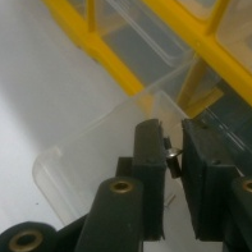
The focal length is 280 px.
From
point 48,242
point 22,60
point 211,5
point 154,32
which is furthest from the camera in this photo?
point 22,60

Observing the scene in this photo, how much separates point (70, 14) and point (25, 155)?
147mm

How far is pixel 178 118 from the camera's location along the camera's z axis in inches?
5.75

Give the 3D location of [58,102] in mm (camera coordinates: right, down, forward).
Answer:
(-61, -21, 259)

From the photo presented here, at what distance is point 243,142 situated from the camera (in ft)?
0.77

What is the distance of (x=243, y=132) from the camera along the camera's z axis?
0.23 m

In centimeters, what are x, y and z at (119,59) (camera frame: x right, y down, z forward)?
(-0.5, -6.2, 26.0)

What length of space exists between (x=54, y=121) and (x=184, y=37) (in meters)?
0.14

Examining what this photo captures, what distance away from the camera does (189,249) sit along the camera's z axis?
0.678 feet

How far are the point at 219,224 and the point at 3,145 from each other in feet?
0.67

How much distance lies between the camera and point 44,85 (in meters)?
0.27

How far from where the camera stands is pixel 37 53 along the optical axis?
28.5cm

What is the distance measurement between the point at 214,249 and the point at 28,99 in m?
0.20

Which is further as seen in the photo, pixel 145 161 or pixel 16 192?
pixel 16 192

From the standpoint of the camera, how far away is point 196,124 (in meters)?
0.10

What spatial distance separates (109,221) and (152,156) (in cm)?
2.6

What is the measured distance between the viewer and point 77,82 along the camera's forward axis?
0.27 metres

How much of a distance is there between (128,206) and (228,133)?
0.20m

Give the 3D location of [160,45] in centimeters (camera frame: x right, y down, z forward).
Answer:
(2.2, -5.1, 17.6)

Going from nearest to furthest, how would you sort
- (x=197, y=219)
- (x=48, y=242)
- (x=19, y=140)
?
(x=48, y=242) → (x=197, y=219) → (x=19, y=140)

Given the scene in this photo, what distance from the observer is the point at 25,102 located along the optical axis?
0.842 ft

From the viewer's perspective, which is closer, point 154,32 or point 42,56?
point 154,32

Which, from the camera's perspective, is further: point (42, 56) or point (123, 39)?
point (42, 56)
